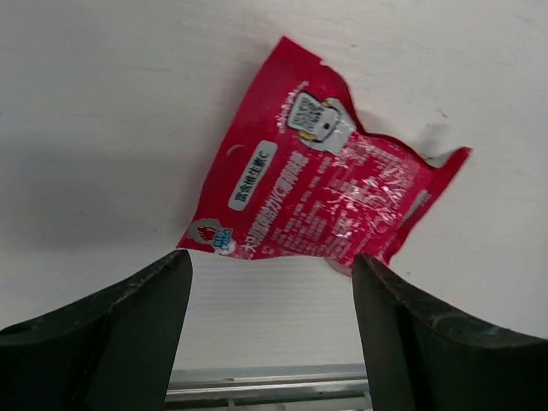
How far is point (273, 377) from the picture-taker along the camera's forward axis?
0.233 metres

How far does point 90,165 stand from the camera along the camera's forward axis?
0.155 m

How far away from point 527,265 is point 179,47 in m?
0.225

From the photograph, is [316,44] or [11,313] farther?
[11,313]

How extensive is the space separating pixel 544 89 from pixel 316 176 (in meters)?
0.118

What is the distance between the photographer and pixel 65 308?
0.090 meters

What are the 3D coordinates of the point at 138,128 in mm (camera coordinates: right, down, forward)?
(-52, -29, 152)

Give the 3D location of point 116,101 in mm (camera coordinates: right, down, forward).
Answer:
(-58, -38, 146)

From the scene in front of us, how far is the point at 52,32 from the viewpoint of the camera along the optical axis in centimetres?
13.3

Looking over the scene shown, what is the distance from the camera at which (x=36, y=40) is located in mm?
133

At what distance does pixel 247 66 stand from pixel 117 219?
0.083 metres

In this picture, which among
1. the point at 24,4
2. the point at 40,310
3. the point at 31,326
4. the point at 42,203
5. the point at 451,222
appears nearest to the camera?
the point at 31,326

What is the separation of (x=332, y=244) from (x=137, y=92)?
0.326 ft

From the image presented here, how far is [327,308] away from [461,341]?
0.156 metres

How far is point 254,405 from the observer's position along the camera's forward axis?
0.241 m

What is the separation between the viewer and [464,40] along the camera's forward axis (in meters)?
0.160

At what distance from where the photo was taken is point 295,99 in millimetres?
140

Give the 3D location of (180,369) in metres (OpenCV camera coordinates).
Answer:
(-0.052, 0.091, 0.214)

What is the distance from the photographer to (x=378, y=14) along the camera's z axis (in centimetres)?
14.9

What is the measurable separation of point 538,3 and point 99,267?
0.218m

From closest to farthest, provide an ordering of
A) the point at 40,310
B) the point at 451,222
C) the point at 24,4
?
the point at 24,4 < the point at 40,310 < the point at 451,222

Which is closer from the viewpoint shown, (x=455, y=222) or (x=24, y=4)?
(x=24, y=4)

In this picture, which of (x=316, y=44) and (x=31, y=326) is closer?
(x=31, y=326)
